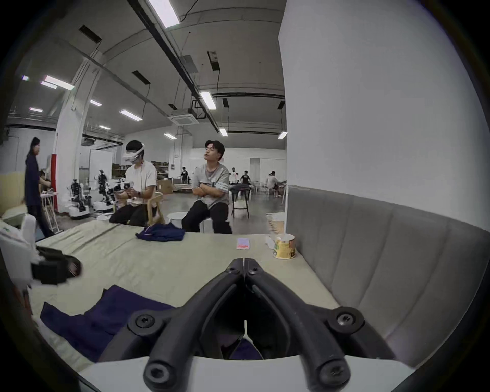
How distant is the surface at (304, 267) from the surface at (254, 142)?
28.6 feet
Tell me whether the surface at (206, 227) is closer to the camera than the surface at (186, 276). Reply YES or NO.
NO
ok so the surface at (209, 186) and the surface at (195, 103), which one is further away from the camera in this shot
the surface at (195, 103)
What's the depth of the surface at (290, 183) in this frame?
4.3 feet
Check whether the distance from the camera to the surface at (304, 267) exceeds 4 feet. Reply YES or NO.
NO
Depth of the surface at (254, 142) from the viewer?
28.0 feet
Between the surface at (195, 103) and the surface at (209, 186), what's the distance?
17.3 feet
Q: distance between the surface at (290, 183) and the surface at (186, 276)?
3.8 feet
